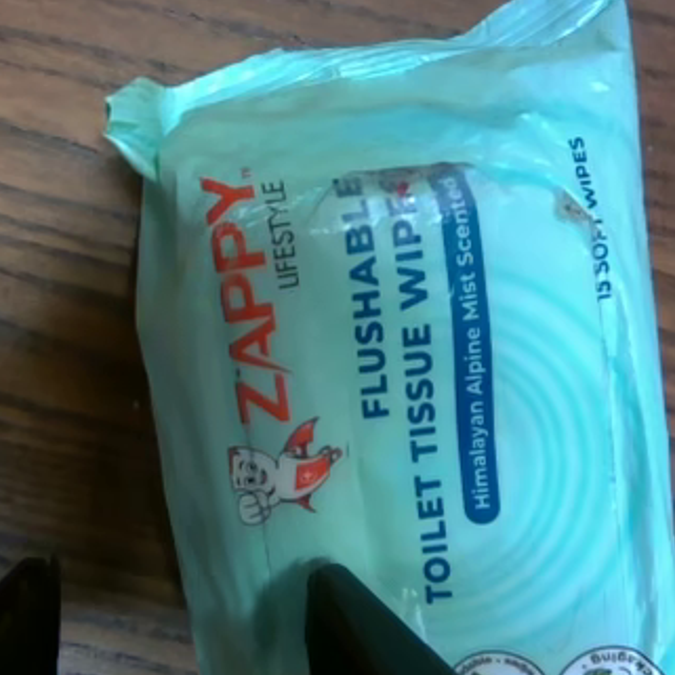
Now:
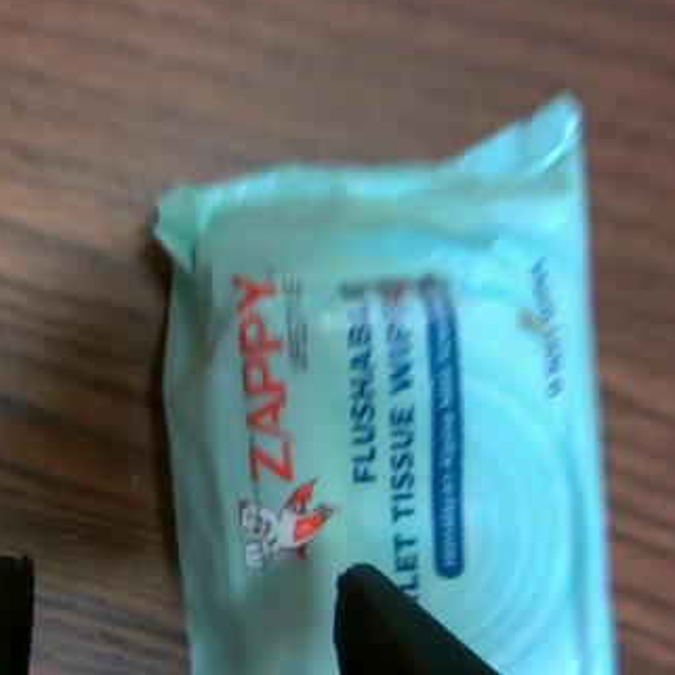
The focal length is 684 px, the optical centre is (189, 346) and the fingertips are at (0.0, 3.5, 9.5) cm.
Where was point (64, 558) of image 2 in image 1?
[58, 496]
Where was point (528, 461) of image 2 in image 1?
[573, 380]
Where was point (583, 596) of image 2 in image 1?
[645, 533]
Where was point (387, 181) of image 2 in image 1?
[390, 56]
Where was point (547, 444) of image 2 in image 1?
[596, 358]
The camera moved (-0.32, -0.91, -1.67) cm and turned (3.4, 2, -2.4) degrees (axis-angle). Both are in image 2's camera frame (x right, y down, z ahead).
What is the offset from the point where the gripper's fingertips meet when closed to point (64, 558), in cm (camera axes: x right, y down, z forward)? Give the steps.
In image 1: (58, 496)
Lens distortion: small
Without the rotation = (58, 496) rotated by (-3.4, -2, 2.4) degrees = (24, 534)
Shift in x = 24 - 64 = -40 px
Pixels from centre = 24 - 189 = -165 px
Depth = (focal length * move right - pixels from centre * move ahead) / shift = (684 * (-0.32) - (-165) * (-1.67)) / (-40) = (-218.88 - 275.55) / (-40) = -494.43 / (-40) = 12.4 cm
Right of the camera = (x - centre x) * depth / focal length = (64 - 189) * 12.4 / 684 = -2.3 cm
Down from the camera = (y - centre y) * depth / focal length = (558 - 346) * 12.4 / 684 = 3.8 cm
From the fingertips = (right, down, depth) - fingertips = (-2.3, 3.8, 12.4) - (0.0, 3.5, 9.5) = (-2.3, 0.3, 2.9) cm
If I closed now, would that point be between the fingertips? no
